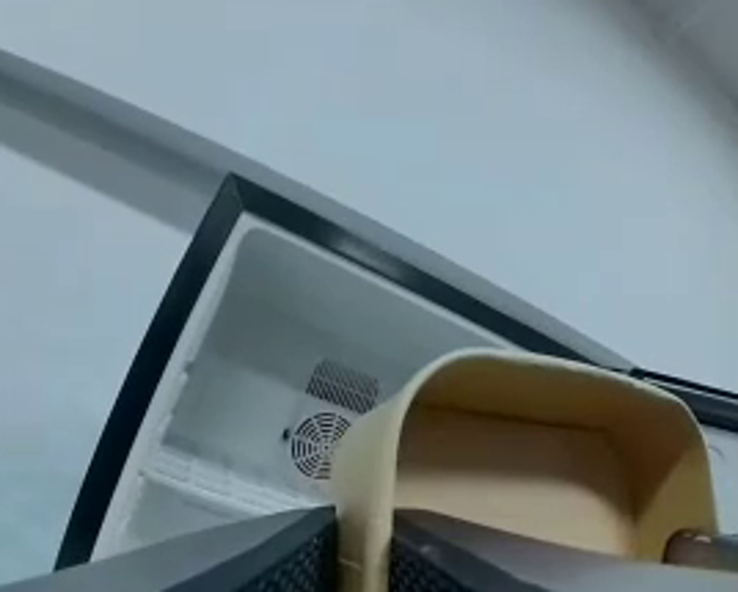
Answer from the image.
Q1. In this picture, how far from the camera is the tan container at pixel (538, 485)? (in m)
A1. 0.149 metres.

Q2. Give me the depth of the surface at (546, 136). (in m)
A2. 1.099 metres.

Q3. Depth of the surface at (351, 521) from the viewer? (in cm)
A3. 10.1 centimetres.

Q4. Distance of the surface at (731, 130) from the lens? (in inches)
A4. 62.0 inches.

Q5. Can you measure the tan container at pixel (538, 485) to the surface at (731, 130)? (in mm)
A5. 2377 millimetres.

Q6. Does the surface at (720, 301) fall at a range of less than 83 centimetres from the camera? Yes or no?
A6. No.

